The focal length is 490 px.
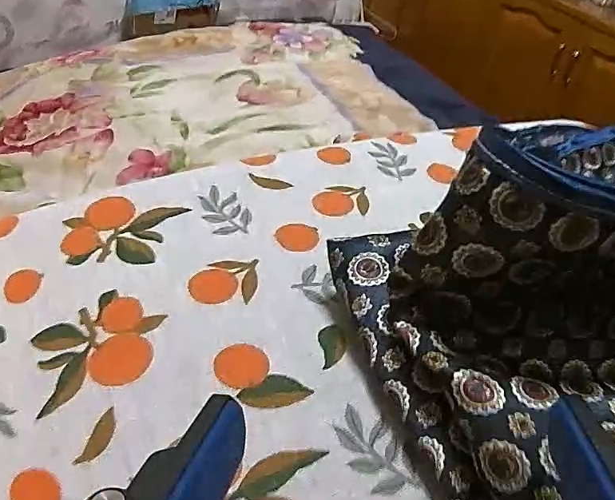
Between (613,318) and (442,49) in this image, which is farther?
(442,49)

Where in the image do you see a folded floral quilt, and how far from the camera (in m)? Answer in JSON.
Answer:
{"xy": [143, 117], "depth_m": 0.878}

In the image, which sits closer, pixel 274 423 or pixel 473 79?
pixel 274 423

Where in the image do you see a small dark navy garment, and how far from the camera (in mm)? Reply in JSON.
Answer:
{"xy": [576, 319], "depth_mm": 148}

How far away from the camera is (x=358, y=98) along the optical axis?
0.99m

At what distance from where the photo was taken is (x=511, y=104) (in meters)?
1.53

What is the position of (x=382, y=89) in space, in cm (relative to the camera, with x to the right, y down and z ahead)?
(15.7, -36.0, 105.2)

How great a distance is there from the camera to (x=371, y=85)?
41.44 inches

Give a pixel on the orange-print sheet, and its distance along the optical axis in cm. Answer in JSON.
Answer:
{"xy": [104, 302], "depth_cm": 19.6}

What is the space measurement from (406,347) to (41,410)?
13.5cm

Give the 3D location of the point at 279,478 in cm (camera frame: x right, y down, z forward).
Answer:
(-1.1, 7.3, 14.7)

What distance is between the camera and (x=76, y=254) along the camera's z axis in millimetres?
214

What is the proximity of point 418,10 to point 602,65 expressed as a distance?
0.89m

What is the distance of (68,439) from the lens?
0.489 feet

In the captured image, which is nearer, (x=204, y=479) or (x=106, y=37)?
(x=204, y=479)

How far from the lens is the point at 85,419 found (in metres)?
0.15

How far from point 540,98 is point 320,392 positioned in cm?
153.3

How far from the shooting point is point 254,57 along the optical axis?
3.685 feet

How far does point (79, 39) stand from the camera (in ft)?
5.43

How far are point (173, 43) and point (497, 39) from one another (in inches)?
41.73
